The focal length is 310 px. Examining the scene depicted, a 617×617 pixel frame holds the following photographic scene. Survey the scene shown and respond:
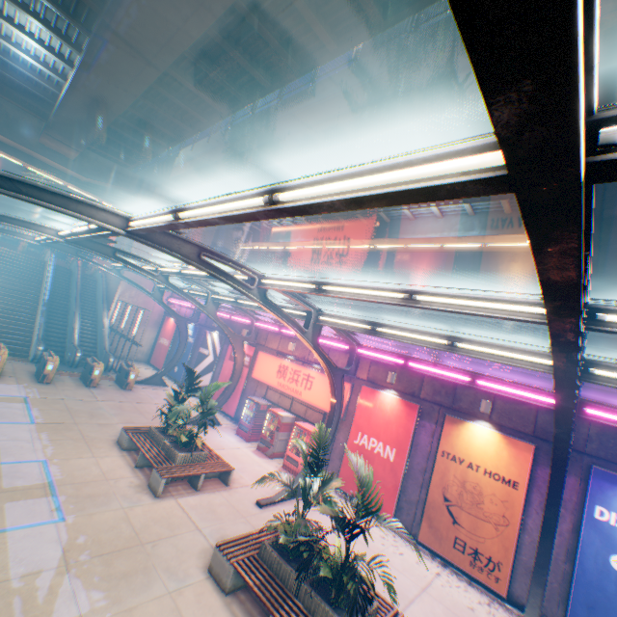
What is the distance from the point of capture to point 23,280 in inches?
900

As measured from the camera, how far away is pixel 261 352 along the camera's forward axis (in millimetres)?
18109

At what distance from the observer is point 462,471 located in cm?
1027

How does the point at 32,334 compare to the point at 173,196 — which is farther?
the point at 173,196

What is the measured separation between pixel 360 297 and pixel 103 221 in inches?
213

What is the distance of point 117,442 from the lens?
1177cm

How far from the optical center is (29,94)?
1894cm

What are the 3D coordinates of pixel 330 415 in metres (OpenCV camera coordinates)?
(0.89, 4.35, 12.61)

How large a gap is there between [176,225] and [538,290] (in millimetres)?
33429

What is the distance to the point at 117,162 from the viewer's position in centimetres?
2542

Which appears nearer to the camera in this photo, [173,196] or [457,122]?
[457,122]

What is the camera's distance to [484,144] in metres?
1.87

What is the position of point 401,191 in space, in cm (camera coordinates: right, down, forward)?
(66, -83, 218)

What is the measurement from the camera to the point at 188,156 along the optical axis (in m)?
23.9

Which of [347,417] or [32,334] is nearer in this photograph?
[347,417]

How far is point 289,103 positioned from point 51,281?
71.5 ft

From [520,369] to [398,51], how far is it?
12.6 meters

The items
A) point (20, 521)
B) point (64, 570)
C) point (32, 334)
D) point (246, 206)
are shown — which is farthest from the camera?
point (32, 334)

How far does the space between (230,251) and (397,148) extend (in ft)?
75.8

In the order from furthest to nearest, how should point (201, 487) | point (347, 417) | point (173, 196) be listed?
point (173, 196)
point (347, 417)
point (201, 487)

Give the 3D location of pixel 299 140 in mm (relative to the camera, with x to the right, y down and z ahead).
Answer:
(-481, -8844, 16219)

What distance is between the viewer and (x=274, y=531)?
8.17m

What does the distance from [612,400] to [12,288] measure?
32416 mm
